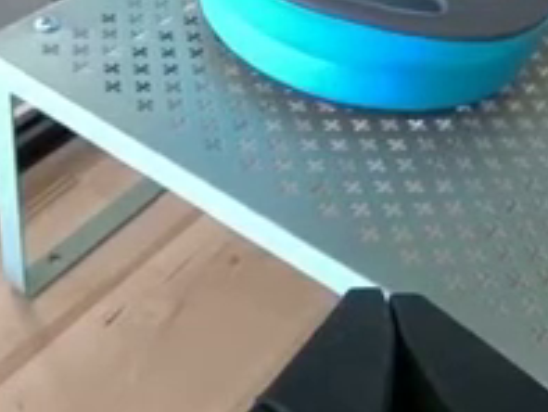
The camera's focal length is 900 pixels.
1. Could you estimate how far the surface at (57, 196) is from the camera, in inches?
I'd say 19.7 inches.
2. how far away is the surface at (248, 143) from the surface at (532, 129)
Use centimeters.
About 11.2 centimeters apart.
